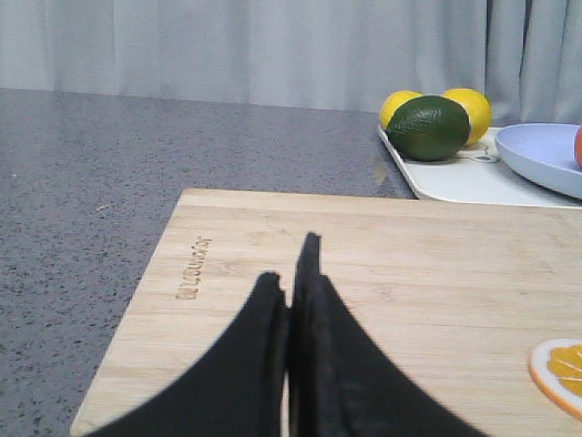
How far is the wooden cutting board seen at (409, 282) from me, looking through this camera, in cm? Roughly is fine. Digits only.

30

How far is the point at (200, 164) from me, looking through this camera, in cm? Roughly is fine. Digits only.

51

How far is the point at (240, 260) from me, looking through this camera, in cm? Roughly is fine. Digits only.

31

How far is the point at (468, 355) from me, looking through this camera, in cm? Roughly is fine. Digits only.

24

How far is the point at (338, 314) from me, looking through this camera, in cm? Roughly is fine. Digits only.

10

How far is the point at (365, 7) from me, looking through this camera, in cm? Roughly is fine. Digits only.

72

